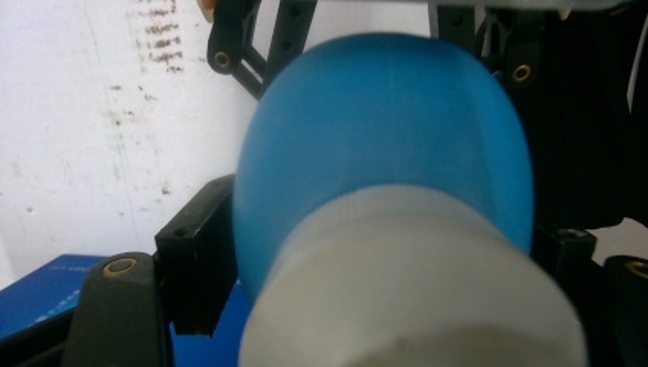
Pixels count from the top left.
Say the depth of the point at (x=534, y=71). Answer in metres. Just the number.
0.102
Say the depth of the point at (x=370, y=103). Answer in metres. Just the number.
0.072
Say the depth of the point at (x=309, y=124). Answer in metres. Just the number.
0.081
